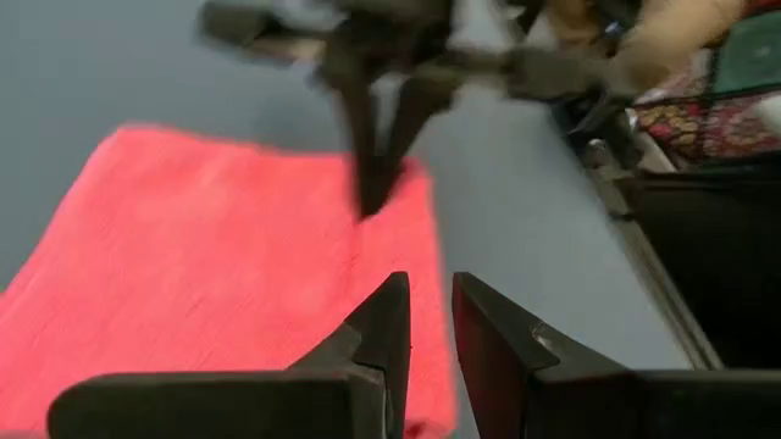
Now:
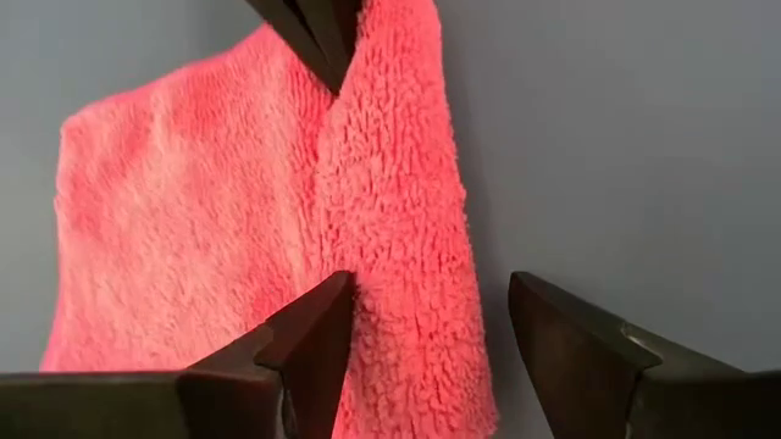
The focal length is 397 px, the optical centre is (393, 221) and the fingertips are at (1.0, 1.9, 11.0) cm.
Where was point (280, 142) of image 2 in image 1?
[319, 222]
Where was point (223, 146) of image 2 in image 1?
[269, 206]
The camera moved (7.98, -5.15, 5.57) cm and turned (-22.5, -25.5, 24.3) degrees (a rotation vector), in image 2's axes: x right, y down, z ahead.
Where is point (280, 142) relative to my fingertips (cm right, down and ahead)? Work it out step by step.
In image 1: (319, 222)
Lens distortion: small
With the camera's turn undone = (319, 222) rotated by (22.5, 25.5, -24.3) degrees = (468, 53)
Shift in x = 468 - 280 = 188 px
Pixels from centre = 468 - 393 = 75 px
Depth = (focal length * move right - pixels from centre * move ahead) / shift = (397 * 7.98 - 75 * 5.57) / 188 = (3168.06 - 417.75) / 188 = 2750.31 / 188 = 14.6 cm
Right of the camera = (x - centre x) * depth / focal length = (280 - 393) * 14.6 / 397 = -4.2 cm
Down from the camera = (y - centre y) * depth / focal length = (142 - 221) * 14.6 / 397 = -2.9 cm
From the fingertips = (right, down, depth) - fingertips = (-4.2, -2.9, 14.6) - (1.0, 1.9, 11.0) = (-5.2, -4.8, 3.6) cm
Between the fingers? no
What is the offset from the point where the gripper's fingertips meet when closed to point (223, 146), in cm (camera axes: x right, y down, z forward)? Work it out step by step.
In image 1: (269, 206)
Lens distortion: small
With the camera's turn undone = (269, 206) rotated by (22.5, 25.5, -24.3) degrees = (415, 64)
Shift in x = 415 - 223 = 192 px
Pixels from centre = 415 - 393 = 22 px
Depth = (focal length * move right - pixels from centre * move ahead) / shift = (397 * 7.98 - 22 * 5.57) / 192 = (3168.06 - 122.54) / 192 = 3045.52 / 192 = 15.9 cm
Right of the camera = (x - centre x) * depth / focal length = (223 - 393) * 15.9 / 397 = -6.8 cm
Down from the camera = (y - centre y) * depth / focal length = (146 - 221) * 15.9 / 397 = -3.0 cm
From the fingertips = (right, down, depth) - fingertips = (-6.8, -3.0, 15.9) - (1.0, 1.9, 11.0) = (-7.8, -4.9, 4.9) cm
Between the fingers? no
